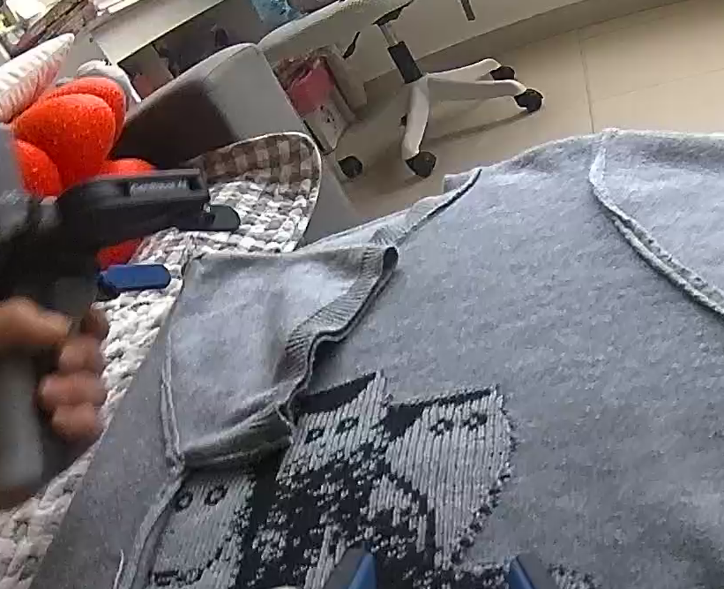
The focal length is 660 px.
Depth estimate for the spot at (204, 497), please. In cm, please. 28.0 cm
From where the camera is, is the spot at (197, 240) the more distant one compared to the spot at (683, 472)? Yes
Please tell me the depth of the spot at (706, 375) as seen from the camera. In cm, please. 18.8 cm
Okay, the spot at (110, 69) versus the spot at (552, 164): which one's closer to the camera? The spot at (552, 164)
